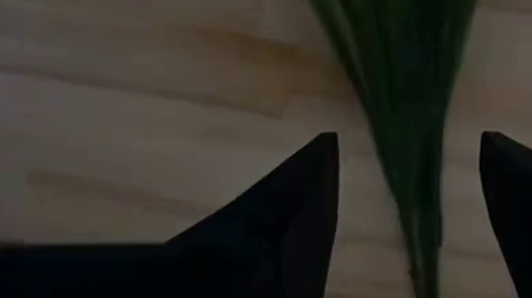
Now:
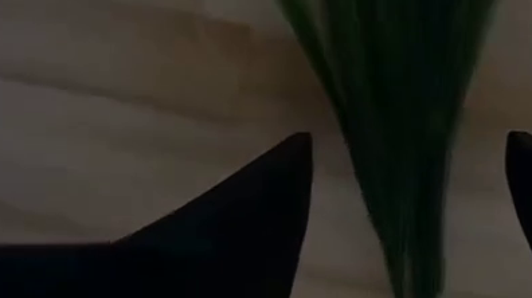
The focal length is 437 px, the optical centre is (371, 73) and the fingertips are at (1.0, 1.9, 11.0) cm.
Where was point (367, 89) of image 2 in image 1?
[383, 90]
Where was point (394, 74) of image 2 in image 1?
[402, 78]
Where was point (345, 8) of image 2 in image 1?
[367, 32]
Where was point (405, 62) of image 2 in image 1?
[409, 69]
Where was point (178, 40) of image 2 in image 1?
[240, 57]
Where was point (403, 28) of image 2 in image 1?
[408, 45]
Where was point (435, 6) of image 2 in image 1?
[429, 28]
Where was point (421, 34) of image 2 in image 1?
[420, 49]
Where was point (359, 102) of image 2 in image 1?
[377, 100]
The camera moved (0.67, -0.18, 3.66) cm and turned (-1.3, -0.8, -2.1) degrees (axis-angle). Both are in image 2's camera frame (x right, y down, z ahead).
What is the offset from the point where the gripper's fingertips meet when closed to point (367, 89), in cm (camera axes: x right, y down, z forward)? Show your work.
Match in image 1: (383, 90)
Lens distortion: small
With the camera's turn undone = (383, 90) rotated by (1.3, 0.8, 2.1) degrees = (389, 81)
Parallax in x = 389 - 367 = 22 px
Pixels from centre = 389 - 371 = 18 px
Depth = (focal length × move right - pixels from centre × move ahead) / parallax = (437 × 0.67 - 18 × 3.66) / 22 = (292.79 - 65.88) / 22 = 226.91 / 22 = 10.3 cm
Right of the camera = (x - centre x) × depth / focal length = (367 - 371) × 10.3 / 437 = -0.1 cm
Down from the camera = (y - centre y) × depth / focal length = (89 - 73) × 10.3 / 437 = 0.4 cm
Offset = (right, down, depth) - fingertips = (-0.1, 0.4, 10.3) - (1.0, 1.9, 11.0) = (-1.1, -1.5, -0.7) cm
Between the fingers? maybe
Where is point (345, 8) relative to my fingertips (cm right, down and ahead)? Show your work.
Match in image 1: (367, 32)
Lens distortion: small
With the camera's turn undone = (367, 32) rotated by (1.3, 0.8, 2.1) degrees = (375, 22)
Parallax in x = 375 - 345 = 30 px
Pixels from centre = 375 - 371 = 4 px
Depth = (focal length × move right - pixels from centre × move ahead) / parallax = (437 × 0.67 - 4 × 3.66) / 30 = (292.79 - 14.64) / 30 = 278.15 / 30 = 9.3 cm
Right of the camera = (x - centre x) × depth / focal length = (345 - 371) × 9.3 / 437 = -0.6 cm
Down from the camera = (y - centre y) × depth / focal length = (8 - 73) × 9.3 / 437 = -1.4 cm
Offset = (right, down, depth) - fingertips = (-0.6, -1.4, 9.3) - (1.0, 1.9, 11.0) = (-1.6, -3.3, -1.7) cm
Between the fingers? no
